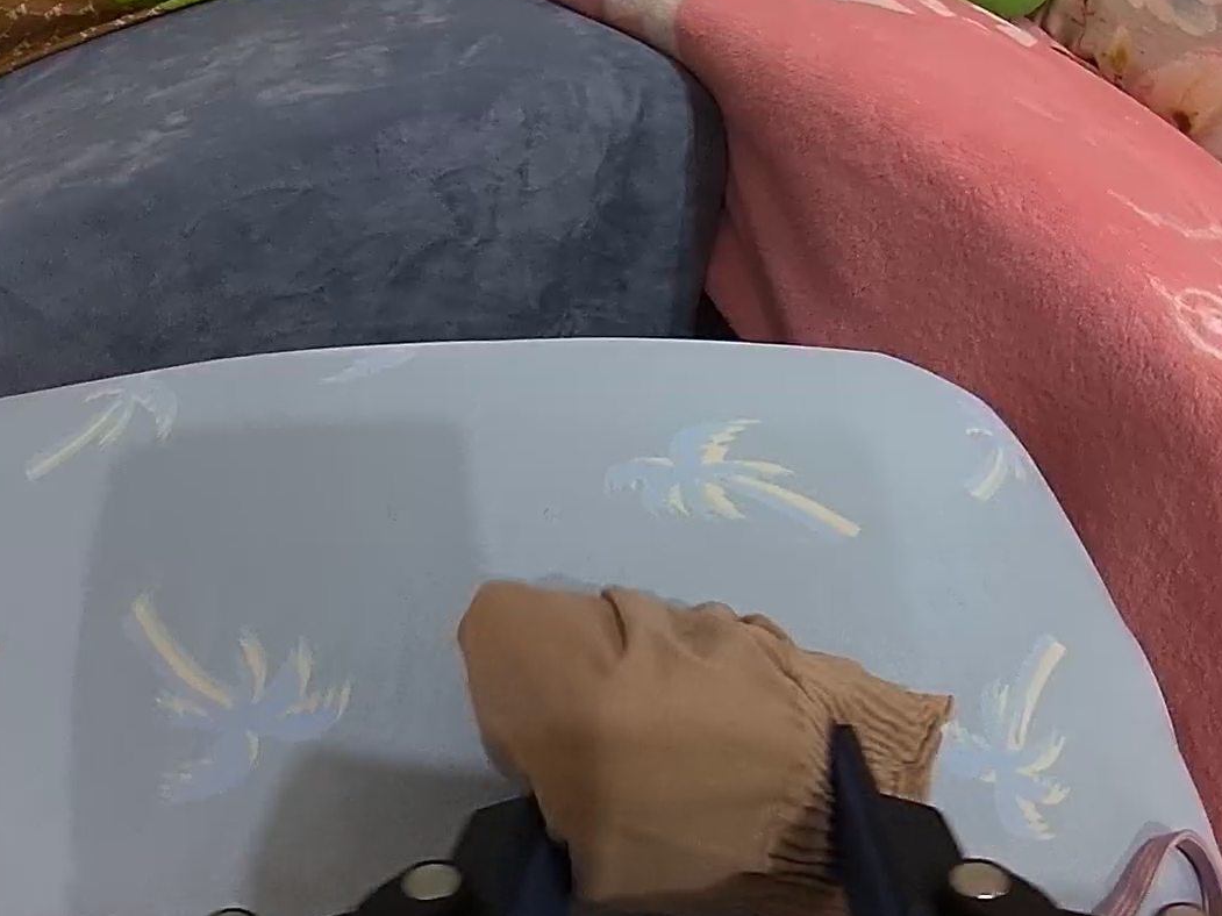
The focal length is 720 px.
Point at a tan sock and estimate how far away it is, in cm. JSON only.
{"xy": [665, 735], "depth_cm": 9.2}
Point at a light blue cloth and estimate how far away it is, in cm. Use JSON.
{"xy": [109, 662], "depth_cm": 10.4}
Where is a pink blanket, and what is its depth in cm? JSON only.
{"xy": [1058, 194], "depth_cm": 25.0}
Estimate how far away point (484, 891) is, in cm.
7.6
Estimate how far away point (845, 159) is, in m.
0.306
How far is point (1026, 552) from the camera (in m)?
0.183
